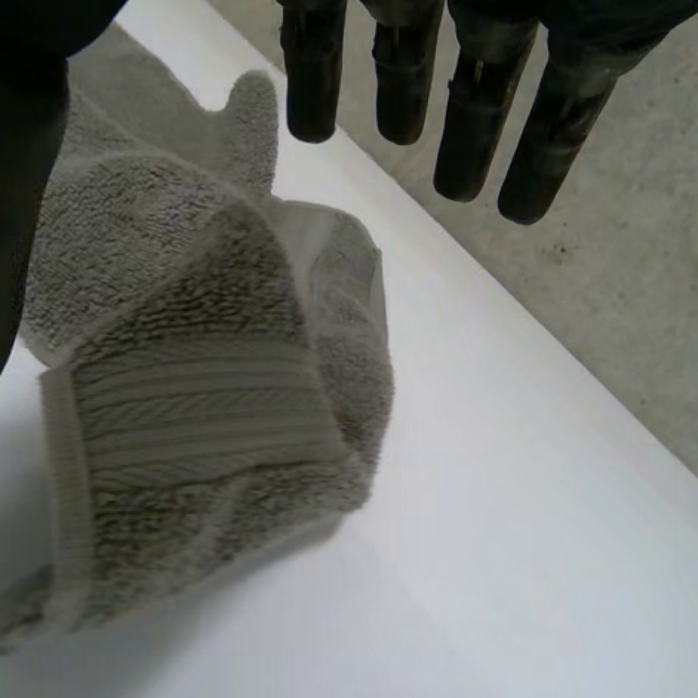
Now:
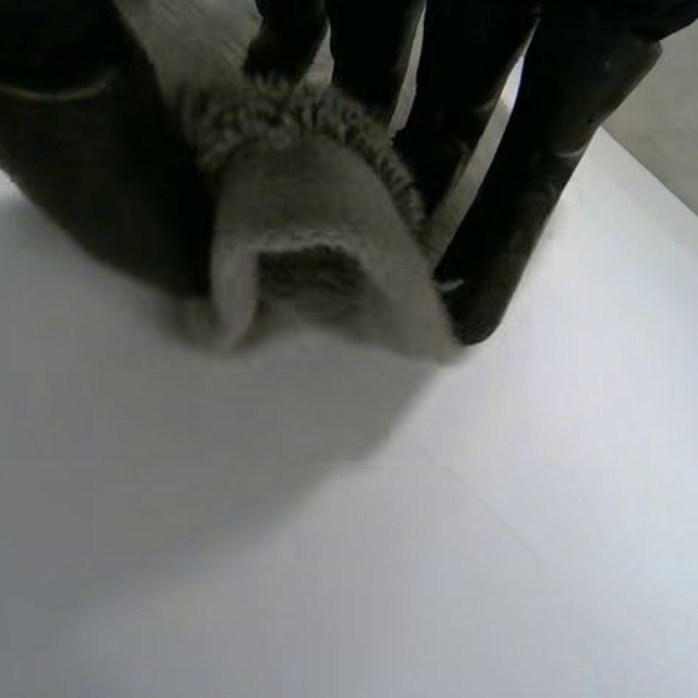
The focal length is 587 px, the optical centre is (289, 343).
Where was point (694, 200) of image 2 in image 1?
[685, 456]
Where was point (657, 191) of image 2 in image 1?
[654, 450]
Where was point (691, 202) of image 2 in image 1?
[683, 457]
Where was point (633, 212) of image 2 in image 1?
[639, 481]
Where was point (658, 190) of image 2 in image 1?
[655, 448]
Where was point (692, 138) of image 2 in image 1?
[680, 407]
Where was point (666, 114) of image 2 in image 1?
[657, 386]
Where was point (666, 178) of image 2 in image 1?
[660, 435]
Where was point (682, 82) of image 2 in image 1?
[669, 363]
